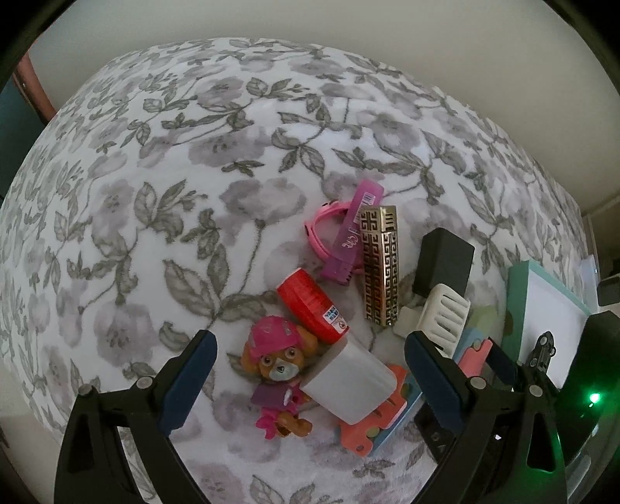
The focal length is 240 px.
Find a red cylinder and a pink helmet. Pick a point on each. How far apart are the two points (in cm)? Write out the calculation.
Red cylinder: at (300, 293), depth ≈ 14.5 cm
Pink helmet: at (272, 335), depth ≈ 12.6 cm
Difference across the image ≈ 2.6 cm
Depth difference = 14.5 - 12.6 = 1.9 cm
Straight-line distance = sqrt(difference across the image^2 + depth difference^2) = sqrt(2.6^2 + 1.9^2) = 3.2 cm
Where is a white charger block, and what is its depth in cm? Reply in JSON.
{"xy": [349, 382], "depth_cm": 11.7}
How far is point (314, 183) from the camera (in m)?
0.190
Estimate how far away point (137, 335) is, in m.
0.145
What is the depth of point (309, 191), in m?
0.188
